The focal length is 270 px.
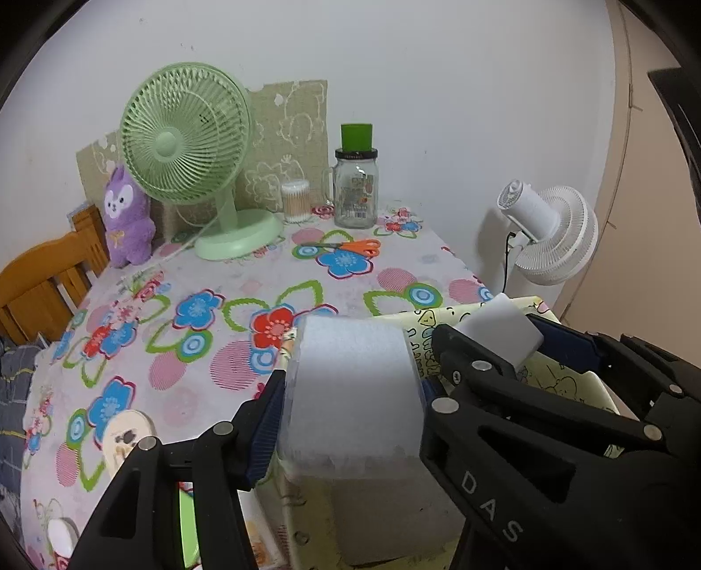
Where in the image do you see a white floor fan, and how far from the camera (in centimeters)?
(550,237), 53.6 centimeters

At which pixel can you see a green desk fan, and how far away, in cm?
(187, 139), 26.0 cm

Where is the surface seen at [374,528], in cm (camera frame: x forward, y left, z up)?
(12.9, -1.6, -16.4)

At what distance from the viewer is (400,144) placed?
54.9 cm

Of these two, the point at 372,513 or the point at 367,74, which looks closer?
the point at 372,513

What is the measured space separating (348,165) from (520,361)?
1.316 ft

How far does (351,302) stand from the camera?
12.87 inches

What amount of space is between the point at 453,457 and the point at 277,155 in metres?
0.578

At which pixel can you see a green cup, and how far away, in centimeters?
(356, 138), 39.6 centimeters

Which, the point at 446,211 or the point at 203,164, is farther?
the point at 446,211

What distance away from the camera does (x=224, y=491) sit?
0.146 feet

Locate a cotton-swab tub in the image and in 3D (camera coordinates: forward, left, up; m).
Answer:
(295,201), at (0.492, 0.103, 0.158)

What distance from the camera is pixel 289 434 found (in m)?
0.085

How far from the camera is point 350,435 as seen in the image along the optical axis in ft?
0.279

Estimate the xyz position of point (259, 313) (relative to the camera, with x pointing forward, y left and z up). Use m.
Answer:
(0.314, 0.110, -0.033)

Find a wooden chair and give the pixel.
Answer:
[41, 281]

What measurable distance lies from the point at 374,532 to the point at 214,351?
0.236m

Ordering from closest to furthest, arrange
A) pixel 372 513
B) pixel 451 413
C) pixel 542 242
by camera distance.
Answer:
1. pixel 451 413
2. pixel 372 513
3. pixel 542 242

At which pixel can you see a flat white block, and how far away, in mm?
(501, 334), 118 mm

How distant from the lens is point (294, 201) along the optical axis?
1.614 feet

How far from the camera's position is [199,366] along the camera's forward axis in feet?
0.814

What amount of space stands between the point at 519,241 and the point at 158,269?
801 mm

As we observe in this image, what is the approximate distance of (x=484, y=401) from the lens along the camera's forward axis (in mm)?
71
